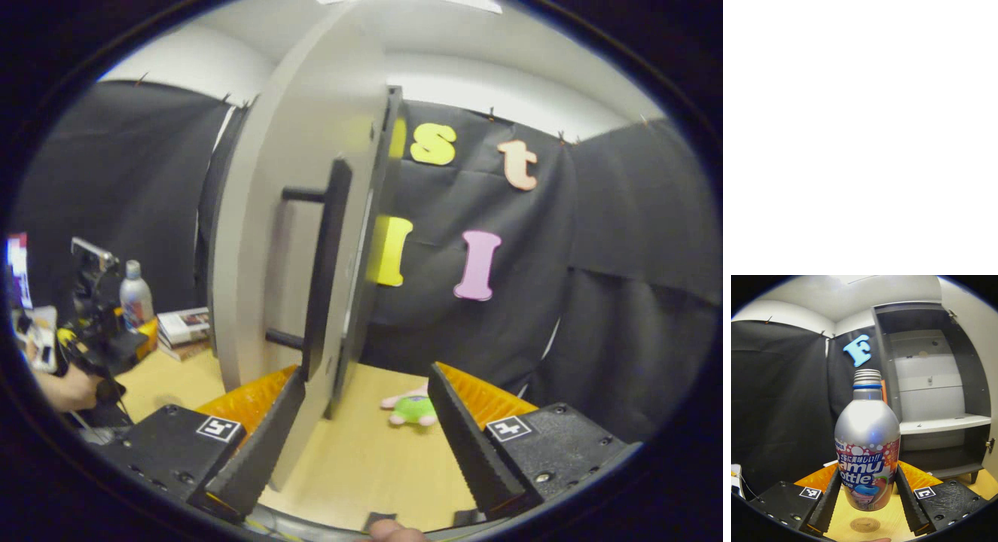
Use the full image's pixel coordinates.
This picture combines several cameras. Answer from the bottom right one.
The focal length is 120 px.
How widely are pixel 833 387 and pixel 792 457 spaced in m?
0.693

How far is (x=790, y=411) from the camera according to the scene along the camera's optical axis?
2.324ft

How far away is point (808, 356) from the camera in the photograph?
82.0 cm

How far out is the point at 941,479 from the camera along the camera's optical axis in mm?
254

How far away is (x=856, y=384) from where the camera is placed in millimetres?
104

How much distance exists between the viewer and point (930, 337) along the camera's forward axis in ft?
1.657

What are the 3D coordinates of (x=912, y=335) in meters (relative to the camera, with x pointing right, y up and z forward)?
(0.281, 0.508, 0.547)

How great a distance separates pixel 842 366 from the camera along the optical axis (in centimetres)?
93.0

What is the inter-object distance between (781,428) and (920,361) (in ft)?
3.178

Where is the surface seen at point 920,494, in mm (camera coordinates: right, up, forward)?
(40, -73, 59)

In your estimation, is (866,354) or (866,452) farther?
(866,354)

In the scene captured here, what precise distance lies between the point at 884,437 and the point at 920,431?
0.803 ft

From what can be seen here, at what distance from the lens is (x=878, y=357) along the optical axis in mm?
824

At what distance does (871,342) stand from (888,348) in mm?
515

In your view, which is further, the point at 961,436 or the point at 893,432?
the point at 961,436

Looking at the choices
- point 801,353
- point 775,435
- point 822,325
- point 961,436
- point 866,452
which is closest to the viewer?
point 866,452

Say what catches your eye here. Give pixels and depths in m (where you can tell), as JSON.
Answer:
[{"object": "coaster", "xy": [864, 524]}, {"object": "table", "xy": [980, 484]}, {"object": "white shelf", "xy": [943, 424], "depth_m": 0.289}, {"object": "bottle", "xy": [868, 449], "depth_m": 0.085}]

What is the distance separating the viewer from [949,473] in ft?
0.854
